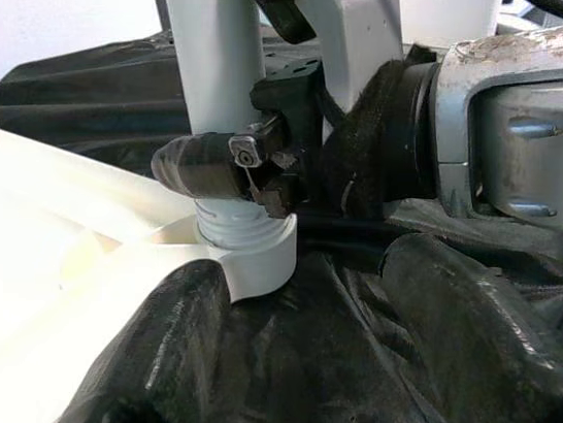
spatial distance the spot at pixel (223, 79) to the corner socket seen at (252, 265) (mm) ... 90
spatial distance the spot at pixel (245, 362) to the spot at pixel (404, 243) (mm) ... 117
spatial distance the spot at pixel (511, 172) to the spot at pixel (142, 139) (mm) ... 321
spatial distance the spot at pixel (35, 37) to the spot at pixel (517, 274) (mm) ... 612
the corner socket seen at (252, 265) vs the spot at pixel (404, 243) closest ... spot at pixel (404, 243)
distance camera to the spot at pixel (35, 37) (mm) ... 547
